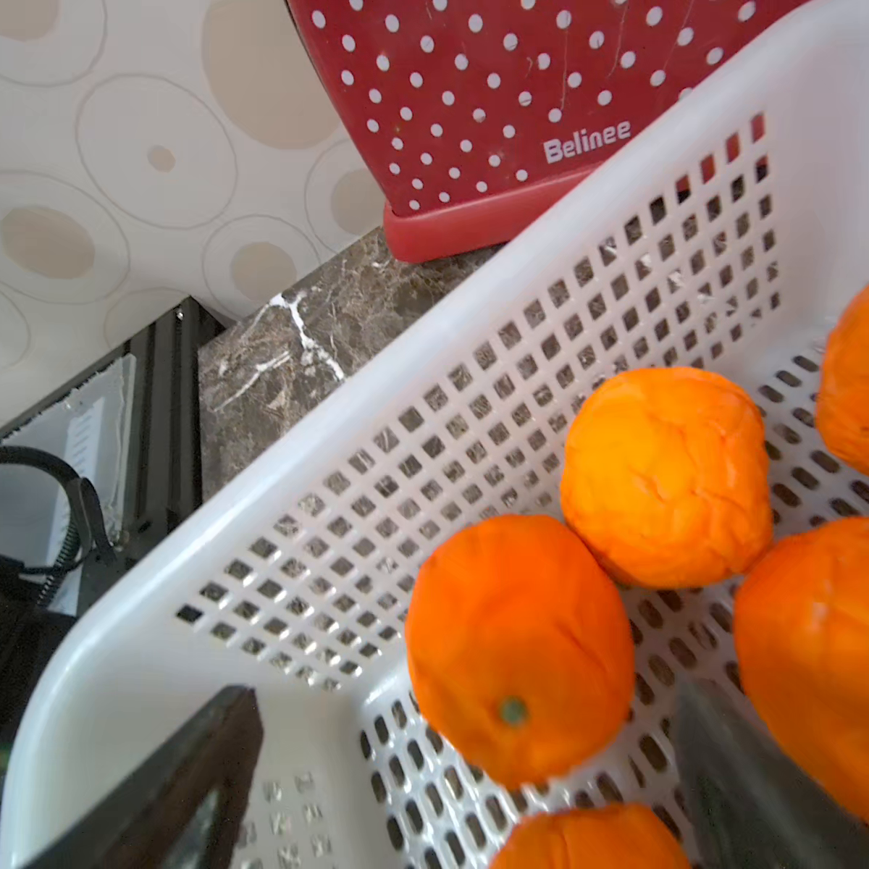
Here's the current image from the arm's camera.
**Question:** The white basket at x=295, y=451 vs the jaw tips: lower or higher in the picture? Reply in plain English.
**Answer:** The white basket at x=295, y=451 is higher in the picture.

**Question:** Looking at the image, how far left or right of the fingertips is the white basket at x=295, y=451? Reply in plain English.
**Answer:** In the left-right direction, the white basket is displaced from the claw by 52 mm left.

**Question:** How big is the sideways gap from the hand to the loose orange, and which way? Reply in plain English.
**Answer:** The arm's lateral step to align the jaws with the loose orange is 12 mm right.

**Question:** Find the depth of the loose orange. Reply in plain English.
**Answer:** The loose orange lies at roughly 124 mm from the camera.

